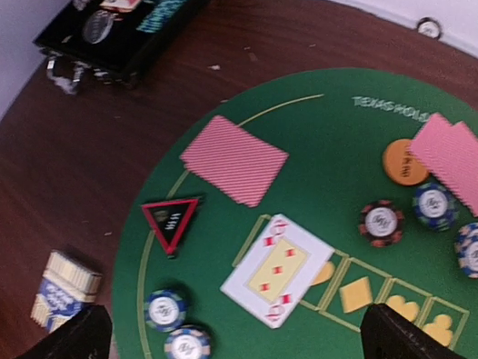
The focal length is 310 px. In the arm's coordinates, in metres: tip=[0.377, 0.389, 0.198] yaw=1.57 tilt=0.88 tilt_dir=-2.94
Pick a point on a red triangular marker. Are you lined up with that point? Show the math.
Red triangular marker: pixel (167, 216)
Spot straight below the gripper: (285, 310)
Offset right in the picture ≈ -0.109 m
Offset up in the picture ≈ 0.091 m
Picture right, in the arm's axes = (cos(yaw), sin(yaw)) = (cos(1.57), sin(1.57)) = (0.001, 1.000)
Picture up, in the arm's axes = (-sin(yaw), cos(yaw)) = (-1.000, 0.001)
Move = offset right · picture right + offset up · picture up = -0.109 · (0.001, 1.000) + 0.091 · (-1.000, 0.001) = (-0.091, -0.109) m
New position = tip + move = (0.377, 0.389) + (-0.091, -0.109) = (0.286, 0.280) m
Length of the move = √((-0.091)² + (-0.109)²) = 0.142 m
Lined up (within 0.02 m)? 0.142 ≥ 0.02, so no
